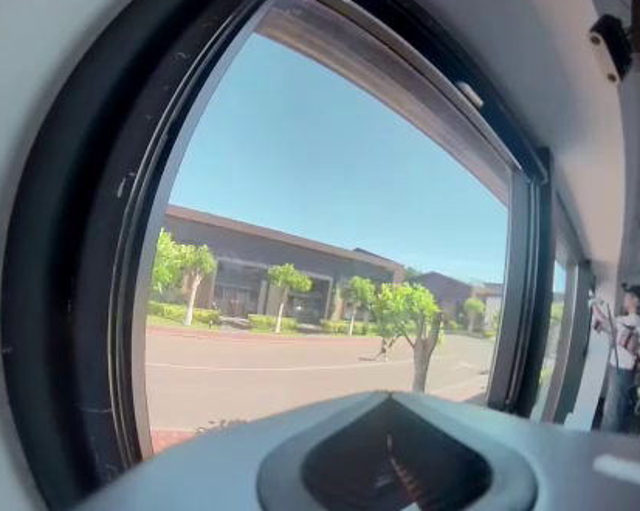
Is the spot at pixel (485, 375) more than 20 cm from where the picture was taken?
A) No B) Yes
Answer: B
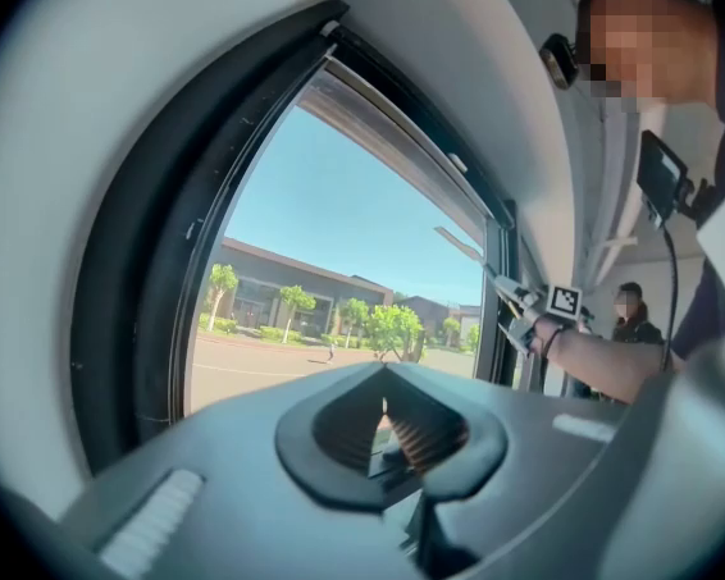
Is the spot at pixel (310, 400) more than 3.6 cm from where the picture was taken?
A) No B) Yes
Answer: B
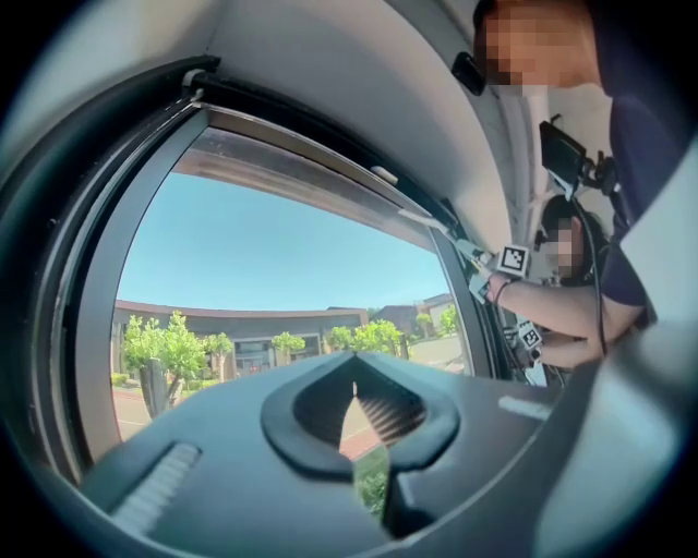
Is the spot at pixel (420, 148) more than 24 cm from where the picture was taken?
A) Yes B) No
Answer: A
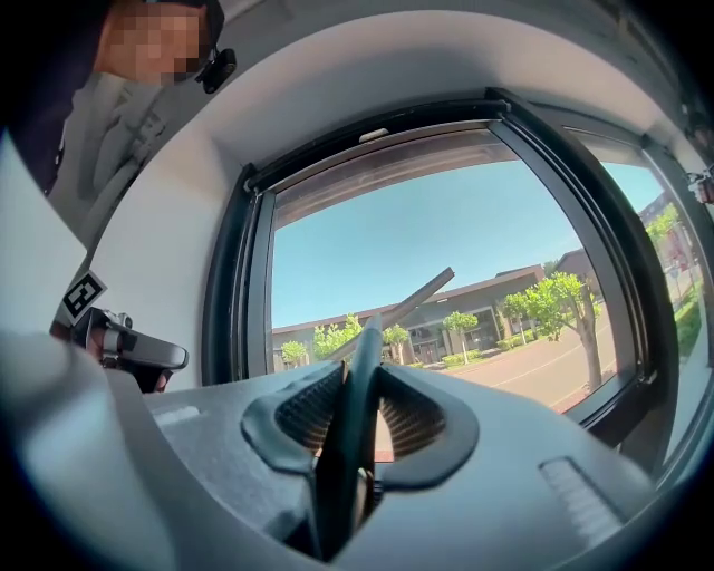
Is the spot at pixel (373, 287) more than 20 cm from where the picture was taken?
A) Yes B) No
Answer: A
